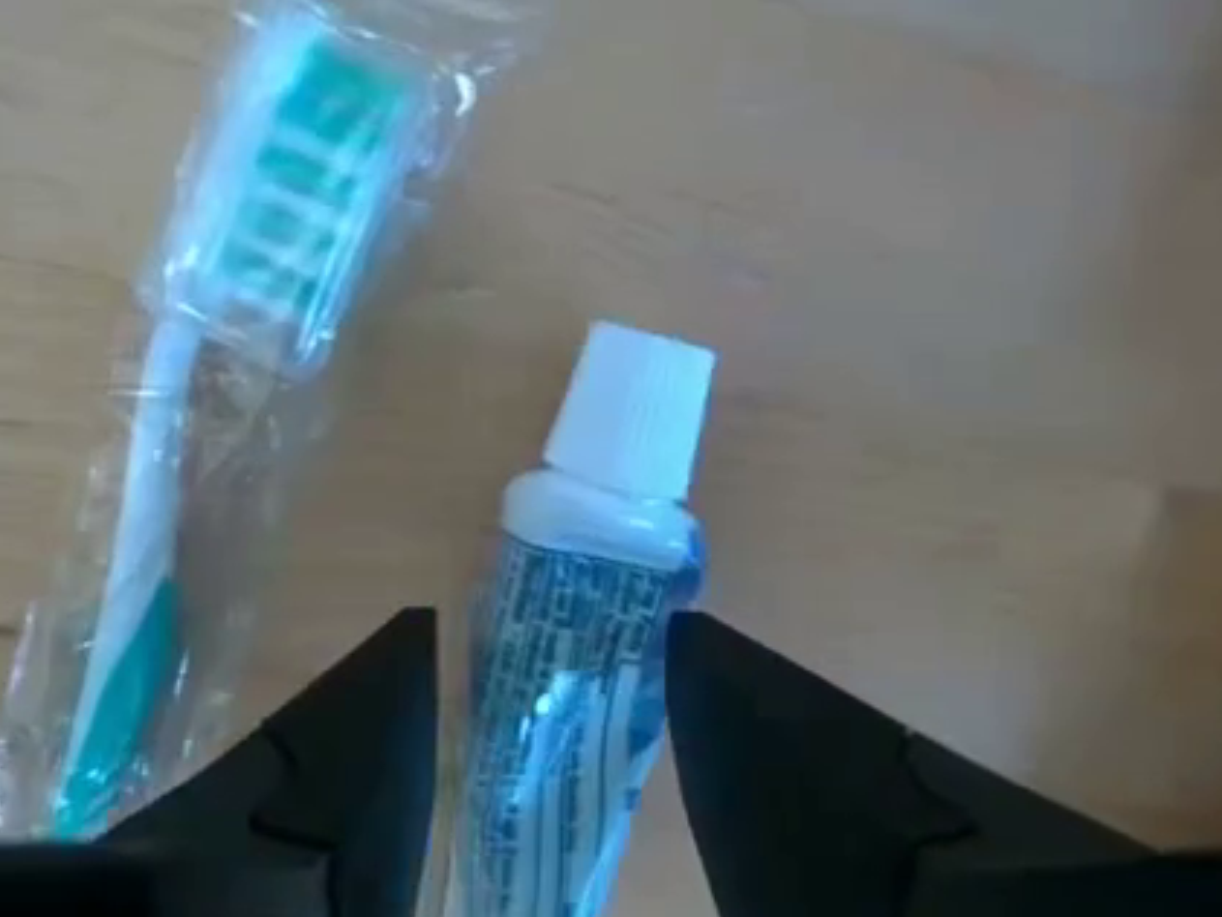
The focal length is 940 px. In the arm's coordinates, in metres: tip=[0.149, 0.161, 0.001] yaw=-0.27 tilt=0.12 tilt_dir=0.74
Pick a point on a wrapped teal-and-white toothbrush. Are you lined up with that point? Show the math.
Wrapped teal-and-white toothbrush: pixel (233, 338)
Going straight down, the gripper lands at: (565, 652)
Error right in the picture ≈ -0.039 m
Error up in the picture ≈ 0.035 m
Picture right, in the arm's axes = (cos(yaw), sin(yaw)) = (cos(-0.27), sin(-0.27)) = (0.964, -0.267)
Picture up, in the arm's axes = (-sin(yaw), cos(yaw)) = (0.267, 0.964)
Move = error right × picture right + error up × picture up = -0.039 × (0.964, -0.267) + 0.035 × (0.267, 0.964) = (-0.028, 0.044) m
Target = tip + move = (0.149, 0.161) + (-0.028, 0.044) = (0.121, 0.205) m
Length of the move = √((-0.028)² + 0.044²) = 0.052 m
Lined up (within 0.02 m)? 0.052 ≥ 0.02, so no
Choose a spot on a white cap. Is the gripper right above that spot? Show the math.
White cap: pixel (631, 413)
Going straight down, the gripper lands at: (565, 652)
Error right in the picture ≈ 0.007 m
Error up in the picture ≈ 0.027 m
Picture right, in the arm's axes = (cos(yaw), sin(yaw)) = (cos(-0.27), sin(-0.27)) = (0.964, -0.267)
Picture up, in the arm's axes = (-sin(yaw), cos(yaw)) = (0.267, 0.964)
Move = error right × picture right + error up × picture up = 0.007 × (0.964, -0.267) + 0.027 × (0.267, 0.964) = (0.014, 0.024) m
Target = tip + move = (0.149, 0.161) + (0.014, 0.024) = (0.163, 0.185) m
Length of the move = √(0.014² + 0.024²) = 0.028 m
Lined up (within 0.02 m)? 0.028 ≥ 0.02, so no
